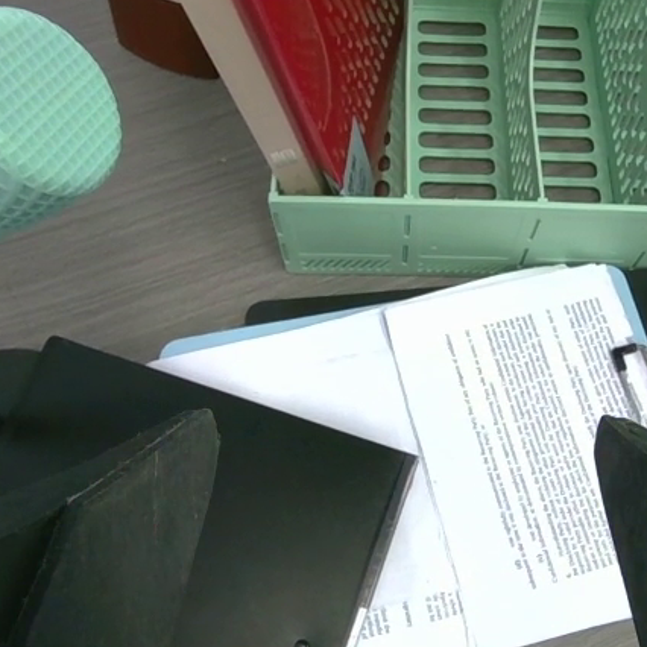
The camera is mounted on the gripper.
With respect to the gripper, is the mint-green slotted plastic file rack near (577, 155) located on the left or on the right?
Answer: right
please estimate depth for the mint-green slotted plastic file rack
Answer: approximately 0.512 m
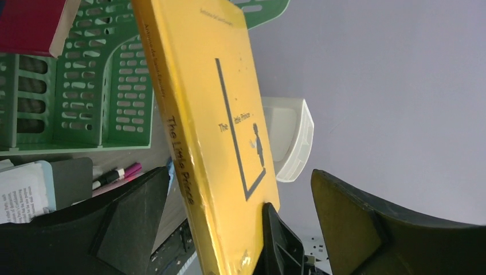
With respect to the gripper, is the mint-green slotted plastic file rack near (76, 98) located on the left or on the right?
Answer: left
please estimate depth for the mint-green slotted plastic file rack near (76, 98)
Answer: approximately 0.290 m
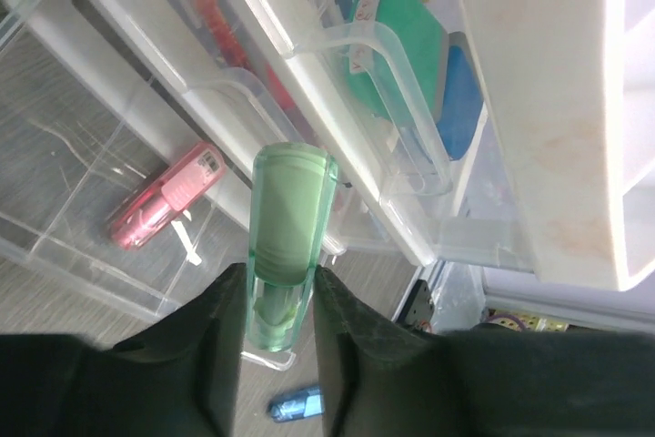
With respect to the gripper, is the pink pen near (169, 195) located on the left or on the right?
Answer: left
please estimate depth for the pink pen near (169, 195)
Answer: approximately 0.233 m
